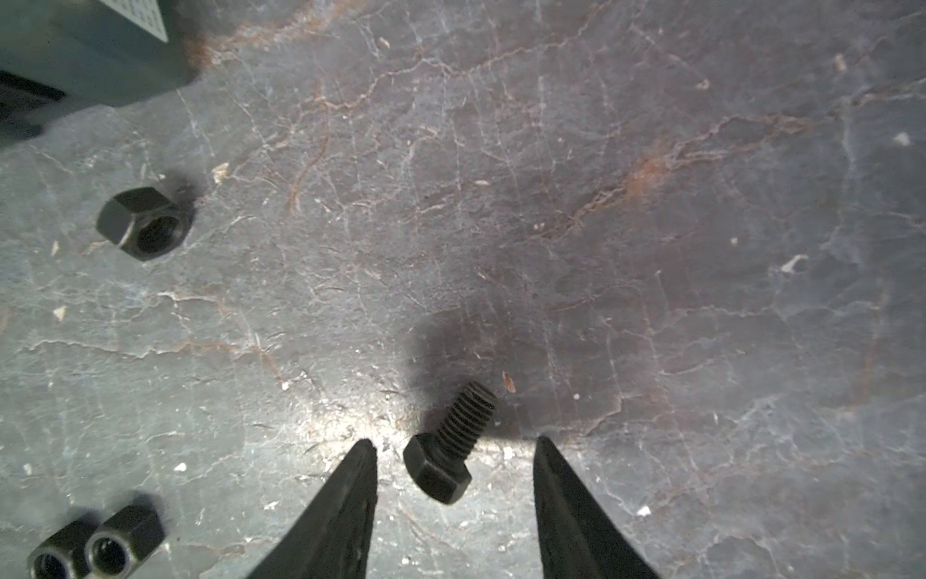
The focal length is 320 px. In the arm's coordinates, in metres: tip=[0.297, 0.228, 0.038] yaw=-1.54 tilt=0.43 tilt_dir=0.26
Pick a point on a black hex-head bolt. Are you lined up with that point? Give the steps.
Black hex-head bolt: at (435, 453)
Going straight down, the gripper lands at: (454, 440)
Error right in the picture ≈ -0.005 m
Error up in the picture ≈ -0.003 m
Picture right, in the arm's axes = (cos(yaw), sin(yaw)) = (cos(-1.54), sin(-1.54)) = (0.031, -1.000)
Picture up, in the arm's axes = (-sin(yaw), cos(yaw)) = (1.000, 0.031)
Move = error right · picture right + error up · picture up = -0.005 · (0.031, -1.000) + (-0.003) · (1.000, 0.031) = (-0.003, 0.005) m
Target = tip + move = (0.297, 0.228) + (-0.003, 0.005) = (0.294, 0.233) m
Distance to move = √((-0.003)² + 0.005²) = 0.006 m
Lined up (within 0.02 m)? 0.006 < 0.02, so yes
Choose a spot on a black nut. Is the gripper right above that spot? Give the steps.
Black nut: at (142, 222)
Going straight down, the gripper lands at: (454, 440)
Error right in the picture ≈ -0.101 m
Error up in the picture ≈ 0.066 m
Picture right, in the arm's axes = (cos(yaw), sin(yaw)) = (cos(-1.54), sin(-1.54)) = (0.031, -1.000)
Picture up, in the arm's axes = (-sin(yaw), cos(yaw)) = (1.000, 0.031)
Move = error right · picture right + error up · picture up = -0.101 · (0.031, -1.000) + 0.066 · (1.000, 0.031) = (0.063, 0.103) m
Target = tip + move = (0.297, 0.228) + (0.063, 0.103) = (0.360, 0.331) m
Distance to move = √(0.063² + 0.103²) = 0.121 m
Lined up (within 0.02 m)? 0.121 ≥ 0.02, so no
